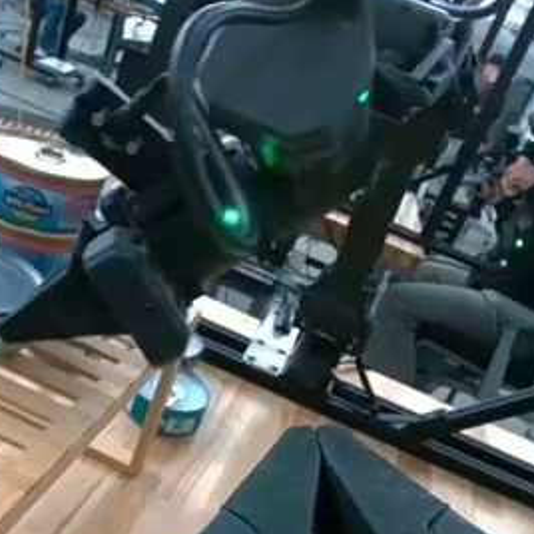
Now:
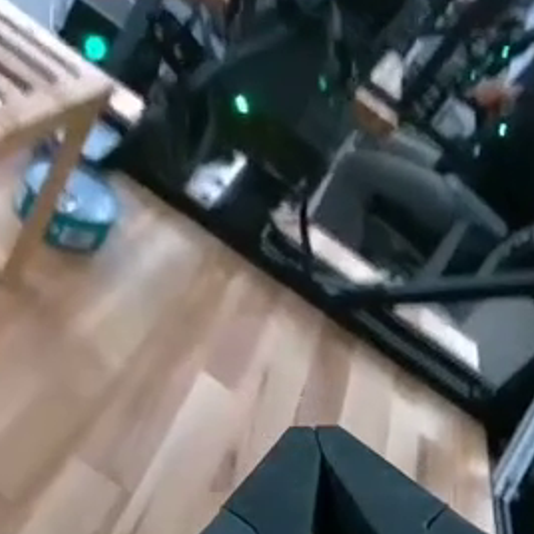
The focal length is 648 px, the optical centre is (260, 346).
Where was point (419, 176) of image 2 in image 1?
[456, 295]
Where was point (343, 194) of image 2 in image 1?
[390, 329]
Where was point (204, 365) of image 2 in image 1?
hidden
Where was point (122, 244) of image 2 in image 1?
[214, 421]
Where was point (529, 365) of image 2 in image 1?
out of view
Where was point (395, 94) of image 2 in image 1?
[416, 228]
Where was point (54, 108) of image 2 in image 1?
hidden
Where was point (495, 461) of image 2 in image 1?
out of view
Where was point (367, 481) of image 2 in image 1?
on the gripper
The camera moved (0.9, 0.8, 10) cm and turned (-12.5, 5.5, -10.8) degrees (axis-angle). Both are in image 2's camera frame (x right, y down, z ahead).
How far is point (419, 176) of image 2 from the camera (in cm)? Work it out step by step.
In image 1: (456, 295)
Lens distortion: small
Corrected for the turn = (456, 295) rotated by (12.5, -5.5, 10.8) degrees = (415, 185)
Disparity in y = 185 - 176 = 9 px, too small to triangulate
Estimated depth ≈ 204.5 cm
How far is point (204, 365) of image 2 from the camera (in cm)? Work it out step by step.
In image 1: hidden, so can't triangulate
Estimated depth ≈ 53.7 cm
